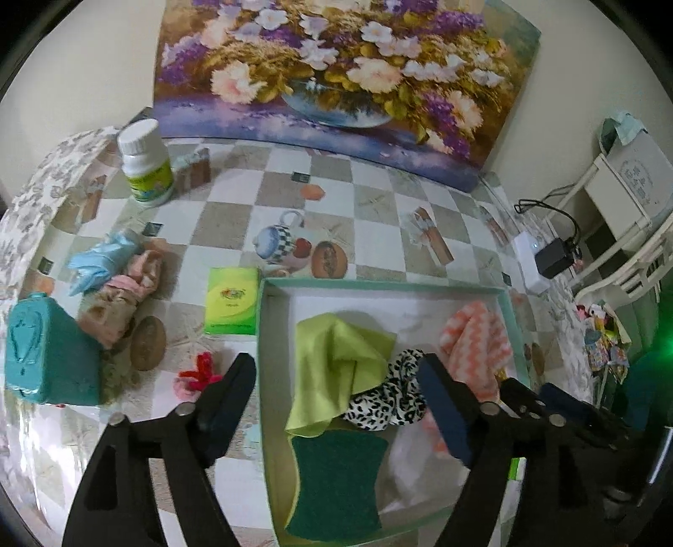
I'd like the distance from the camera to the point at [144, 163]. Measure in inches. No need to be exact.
around 8 in
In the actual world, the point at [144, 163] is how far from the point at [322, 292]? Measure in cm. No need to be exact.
around 24 cm
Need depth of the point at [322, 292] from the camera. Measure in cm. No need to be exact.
around 24 cm
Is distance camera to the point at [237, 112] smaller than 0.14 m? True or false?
false
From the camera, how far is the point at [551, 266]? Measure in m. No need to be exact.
around 0.31 m
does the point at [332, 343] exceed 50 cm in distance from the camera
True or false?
false
